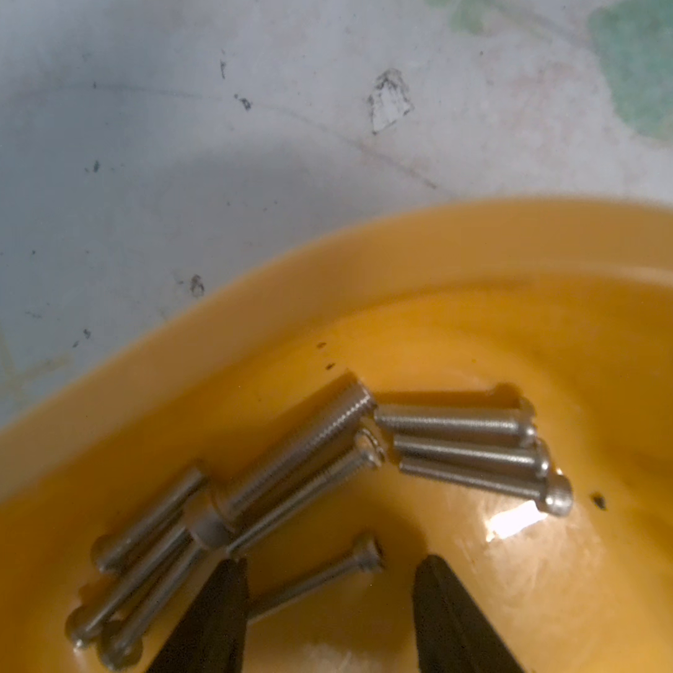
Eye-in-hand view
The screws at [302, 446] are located 0.028 m from the end effector's fingertips.
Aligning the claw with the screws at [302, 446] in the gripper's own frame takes 0.006 m to the left and 0.026 m up.
